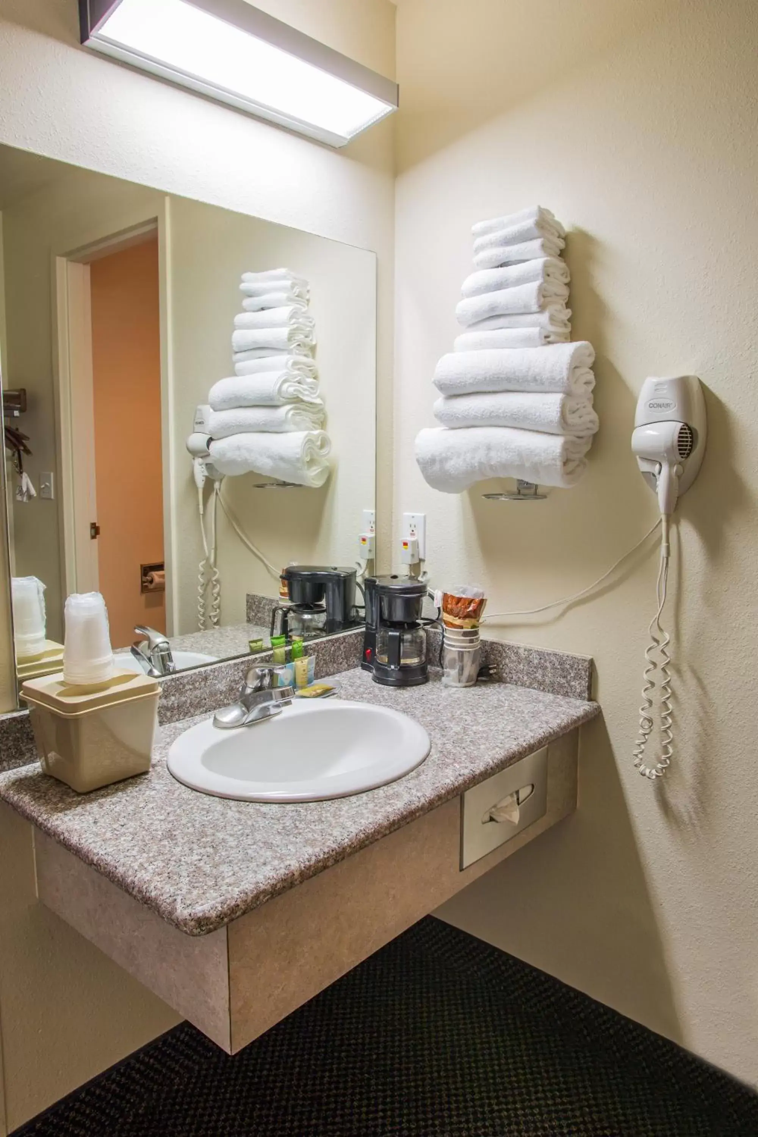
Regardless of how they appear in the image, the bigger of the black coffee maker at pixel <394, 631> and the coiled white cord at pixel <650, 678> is the coiled white cord.
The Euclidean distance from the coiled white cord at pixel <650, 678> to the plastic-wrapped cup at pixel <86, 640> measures 88 centimetres.
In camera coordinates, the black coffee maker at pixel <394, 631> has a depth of 164 centimetres.
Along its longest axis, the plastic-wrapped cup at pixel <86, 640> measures 12 centimetres.
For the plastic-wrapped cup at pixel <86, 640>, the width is 6 centimetres.
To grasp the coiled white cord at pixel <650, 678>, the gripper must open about 4 centimetres.
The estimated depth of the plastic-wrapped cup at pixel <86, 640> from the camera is 123 centimetres.
